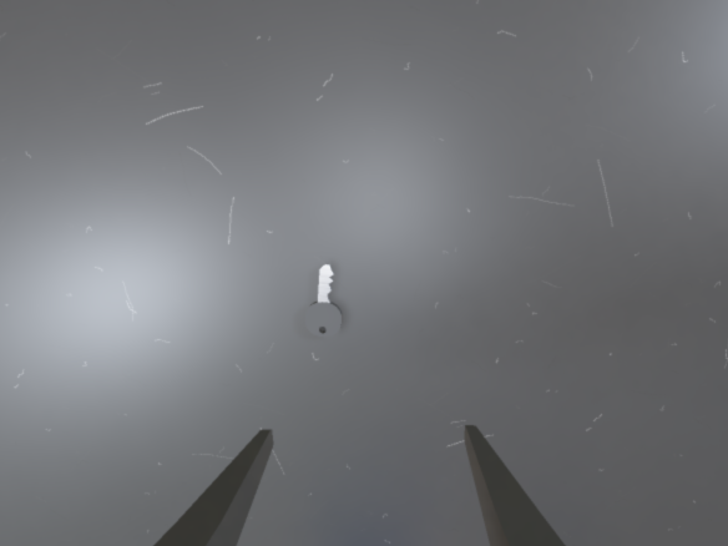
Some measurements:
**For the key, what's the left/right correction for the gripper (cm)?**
2.6 centimeters to the left, approximately.

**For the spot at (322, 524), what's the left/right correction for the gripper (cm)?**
3.6 centimeters to the left, approximately.

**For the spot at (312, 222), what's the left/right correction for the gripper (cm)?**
3.1 centimeters to the left, approximately.

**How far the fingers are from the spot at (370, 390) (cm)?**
It measures 7.4 centimeters.

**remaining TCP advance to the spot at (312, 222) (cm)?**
It's 7.2 centimeters.

